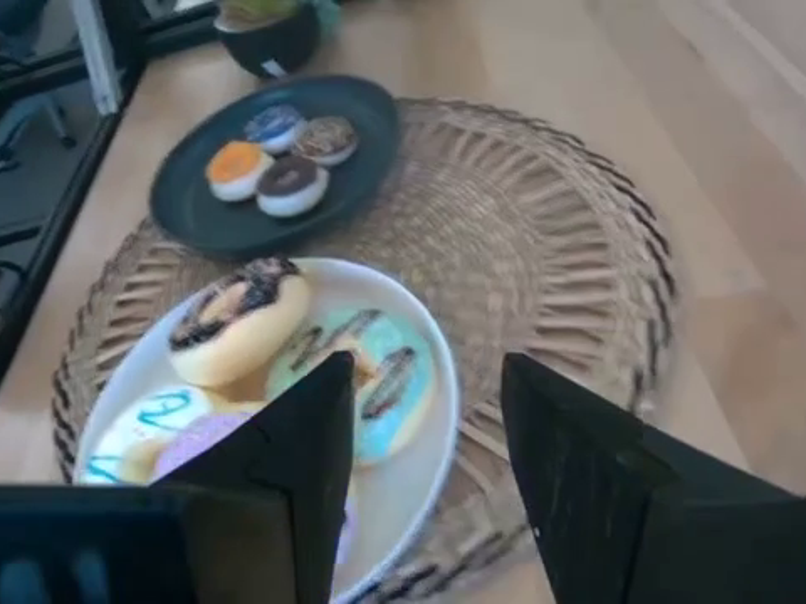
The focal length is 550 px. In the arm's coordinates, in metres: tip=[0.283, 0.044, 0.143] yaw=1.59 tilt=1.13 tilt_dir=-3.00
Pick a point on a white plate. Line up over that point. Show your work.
White plate: at (423, 328)
Spot straight below the gripper: (498, 597)
Gap right in the picture: about -0.016 m
Gap up in the picture: about 0.117 m
Picture right, in the arm's axes = (cos(yaw), sin(yaw)) = (cos(1.59), sin(1.59)) = (-0.019, 1.000)
Picture up, in the arm's axes = (-sin(yaw), cos(yaw)) = (-1.000, -0.019)
Move = gap right * picture right + gap up * picture up = -0.016 * (-0.019, 1.000) + 0.117 * (-1.000, -0.019) = (-0.117, -0.018) m
Target = tip + move = (0.283, 0.044) + (-0.117, -0.018) = (0.166, 0.026) m
Length of the move = sqrt((-0.117)^2 + (-0.018)^2) = 0.118 m
Lined up before the move (within 0.02 m)? 0.118 >= 0.02, so no
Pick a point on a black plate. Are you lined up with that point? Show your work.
Black plate: at (366, 109)
Spot straight below the gripper: (498, 597)
Gap right in the picture: about -0.044 m
Gap up in the picture: about 0.326 m
Picture right, in the arm's axes = (cos(yaw), sin(yaw)) = (cos(1.59), sin(1.59)) = (-0.019, 1.000)
Picture up, in the arm's axes = (-sin(yaw), cos(yaw)) = (-1.000, -0.019)
Move = gap right * picture right + gap up * picture up = -0.044 * (-0.019, 1.000) + 0.326 * (-1.000, -0.019) = (-0.325, -0.050) m
Target = tip + move = (0.283, 0.044) + (-0.325, -0.050) = (-0.042, -0.006) m
Length of the move = sqrt((-0.325)^2 + (-0.050)^2) = 0.329 m
Lined up (within 0.02 m)? 0.329 >= 0.02, so no
